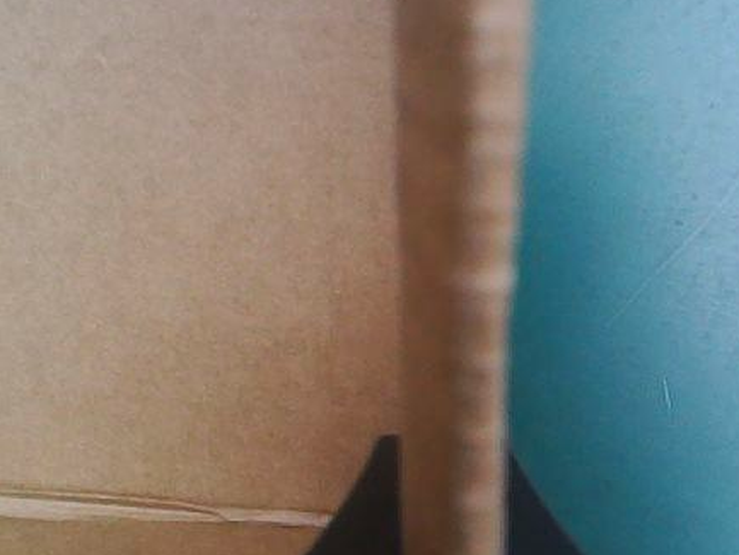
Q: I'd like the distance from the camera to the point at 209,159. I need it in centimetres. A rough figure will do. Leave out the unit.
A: 17
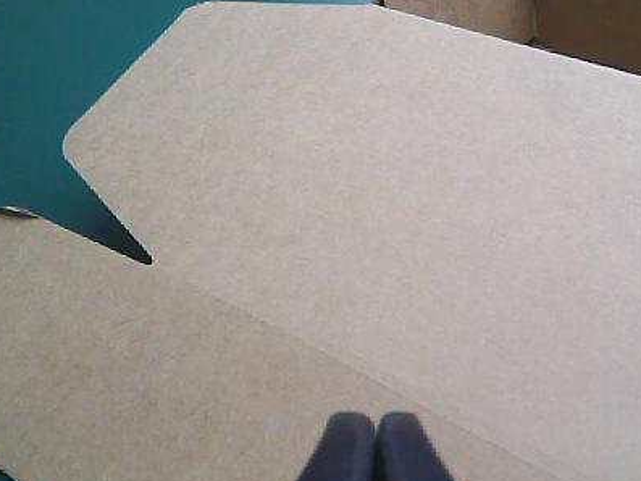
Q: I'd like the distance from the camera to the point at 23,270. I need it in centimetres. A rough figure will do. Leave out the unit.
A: 36
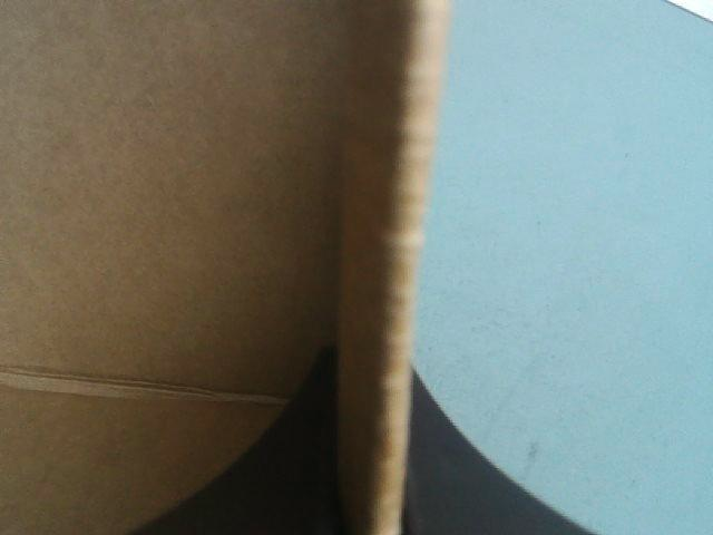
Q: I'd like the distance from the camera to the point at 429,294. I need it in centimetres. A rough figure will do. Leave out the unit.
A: 36
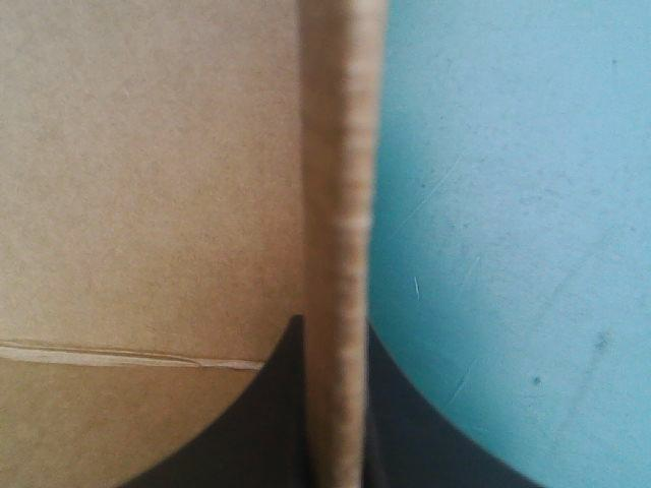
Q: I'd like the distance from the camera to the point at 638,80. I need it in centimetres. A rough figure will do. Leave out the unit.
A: 27
